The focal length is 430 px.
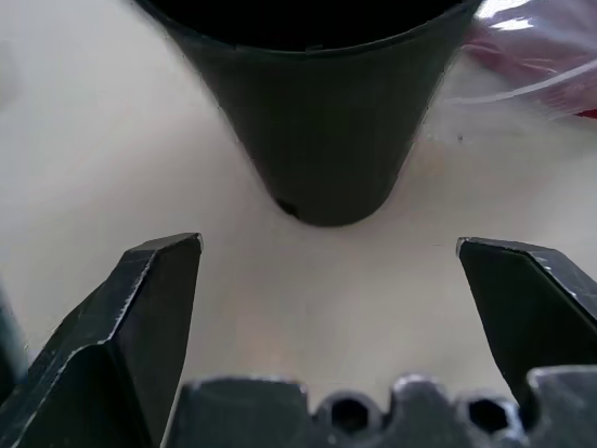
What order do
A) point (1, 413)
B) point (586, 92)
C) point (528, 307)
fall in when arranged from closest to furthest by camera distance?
point (1, 413), point (528, 307), point (586, 92)

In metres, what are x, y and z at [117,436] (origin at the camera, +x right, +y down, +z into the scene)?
(-0.026, 0.031, 0.061)

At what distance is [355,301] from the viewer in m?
0.151

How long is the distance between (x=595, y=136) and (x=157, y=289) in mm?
173

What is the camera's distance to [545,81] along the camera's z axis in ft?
0.558

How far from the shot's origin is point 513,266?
3.09 inches

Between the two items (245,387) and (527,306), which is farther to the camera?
(527,306)

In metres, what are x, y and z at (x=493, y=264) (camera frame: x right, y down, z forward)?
(0.040, 0.008, 0.086)

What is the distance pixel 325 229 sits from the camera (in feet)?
0.541

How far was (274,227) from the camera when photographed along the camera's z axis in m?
0.166

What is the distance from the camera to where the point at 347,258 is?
0.159 m

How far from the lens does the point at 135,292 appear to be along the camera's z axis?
0.065m

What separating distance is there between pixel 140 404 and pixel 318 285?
0.098 m

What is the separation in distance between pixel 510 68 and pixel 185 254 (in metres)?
0.157

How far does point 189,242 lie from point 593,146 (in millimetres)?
158

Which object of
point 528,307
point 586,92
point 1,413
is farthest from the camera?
point 586,92

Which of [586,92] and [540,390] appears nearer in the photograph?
[540,390]

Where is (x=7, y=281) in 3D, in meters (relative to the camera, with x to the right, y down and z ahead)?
(-0.120, 0.024, 0.174)

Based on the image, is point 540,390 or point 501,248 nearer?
point 540,390

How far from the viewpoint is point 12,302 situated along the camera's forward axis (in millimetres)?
170

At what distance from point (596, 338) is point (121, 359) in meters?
0.067

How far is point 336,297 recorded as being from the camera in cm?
15.2

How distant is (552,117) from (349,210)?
0.093m
